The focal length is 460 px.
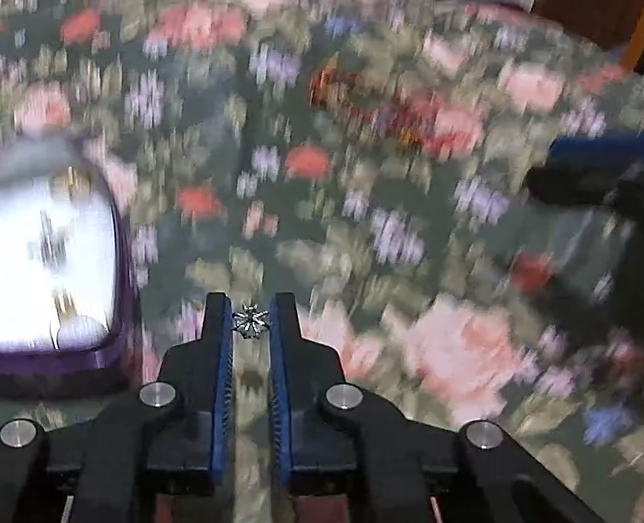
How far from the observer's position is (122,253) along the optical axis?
143 mm

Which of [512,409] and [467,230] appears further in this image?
[467,230]

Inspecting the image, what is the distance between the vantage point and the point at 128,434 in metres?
0.068

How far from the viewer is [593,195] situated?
0.478 ft

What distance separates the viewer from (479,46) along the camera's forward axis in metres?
0.293

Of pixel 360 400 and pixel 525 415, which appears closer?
pixel 360 400

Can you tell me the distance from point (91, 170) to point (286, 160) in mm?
96

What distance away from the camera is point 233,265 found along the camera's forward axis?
17.9 centimetres

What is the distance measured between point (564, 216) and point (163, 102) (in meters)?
0.215

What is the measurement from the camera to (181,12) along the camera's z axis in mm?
247

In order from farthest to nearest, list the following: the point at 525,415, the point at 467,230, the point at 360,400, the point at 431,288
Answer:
the point at 467,230 → the point at 431,288 → the point at 525,415 → the point at 360,400

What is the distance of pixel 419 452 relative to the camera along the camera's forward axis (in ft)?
0.240

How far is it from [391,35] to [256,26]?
93 millimetres

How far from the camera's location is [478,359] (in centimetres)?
17.7

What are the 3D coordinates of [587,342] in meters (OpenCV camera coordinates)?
(0.119, 0.040, 0.176)

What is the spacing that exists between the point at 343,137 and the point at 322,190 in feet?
0.146

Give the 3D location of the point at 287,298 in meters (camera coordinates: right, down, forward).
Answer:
(-0.009, 0.010, 0.120)

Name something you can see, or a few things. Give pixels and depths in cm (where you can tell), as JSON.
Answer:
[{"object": "small silver star-shaped jewel", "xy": [249, 318]}, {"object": "purple heart-shaped box", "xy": [1, 269], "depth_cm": 12.6}]
